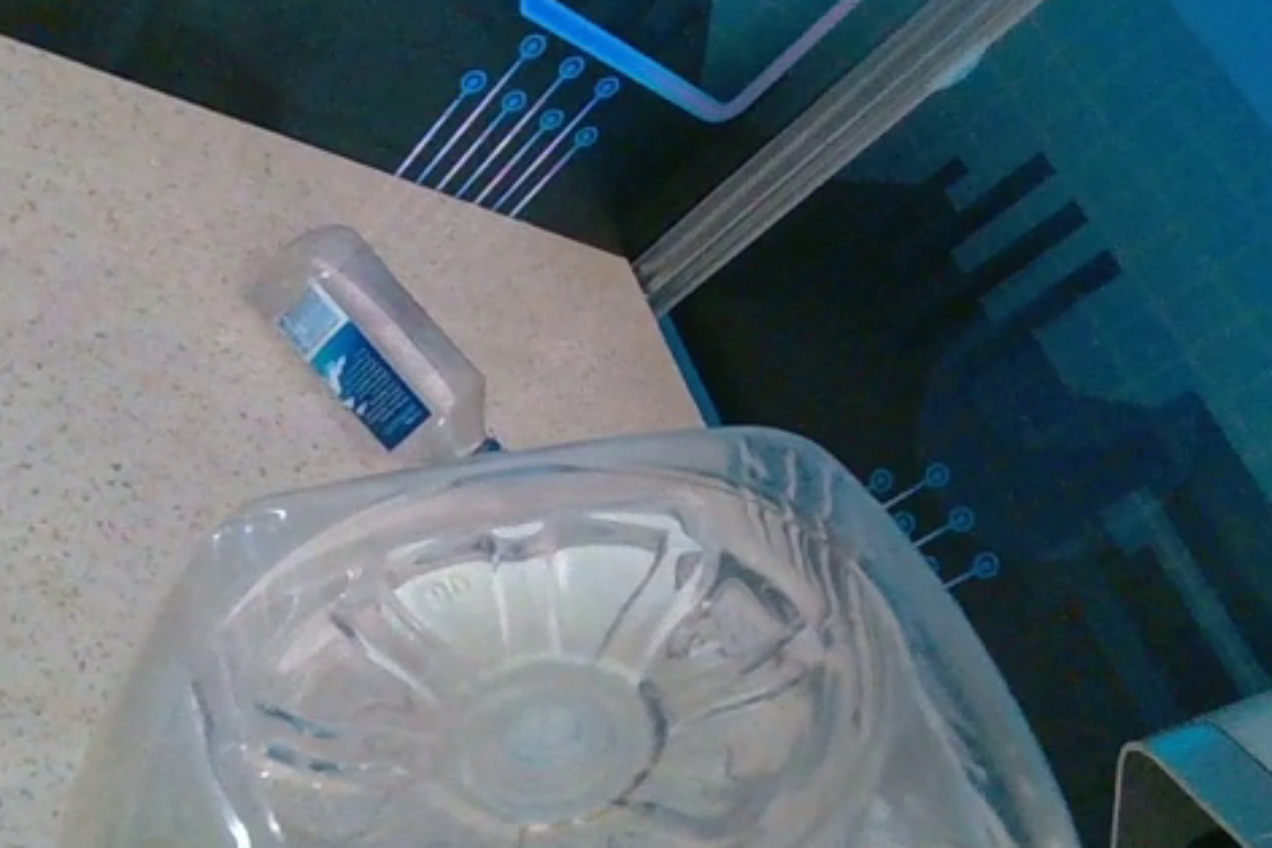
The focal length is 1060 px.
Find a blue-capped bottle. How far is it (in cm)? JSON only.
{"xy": [352, 320], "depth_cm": 52.0}
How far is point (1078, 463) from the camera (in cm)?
69.2
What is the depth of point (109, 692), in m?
0.386
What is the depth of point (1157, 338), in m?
0.663
